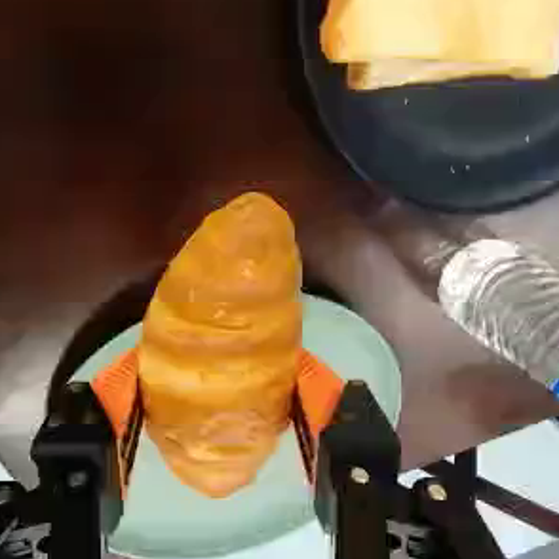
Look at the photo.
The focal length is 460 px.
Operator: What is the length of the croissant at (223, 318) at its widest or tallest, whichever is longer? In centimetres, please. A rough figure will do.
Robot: 11 centimetres
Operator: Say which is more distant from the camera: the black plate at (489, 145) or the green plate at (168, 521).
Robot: the green plate
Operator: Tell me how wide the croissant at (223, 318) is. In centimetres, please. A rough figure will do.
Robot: 6 centimetres
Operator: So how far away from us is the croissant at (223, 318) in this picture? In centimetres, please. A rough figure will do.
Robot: 15 centimetres
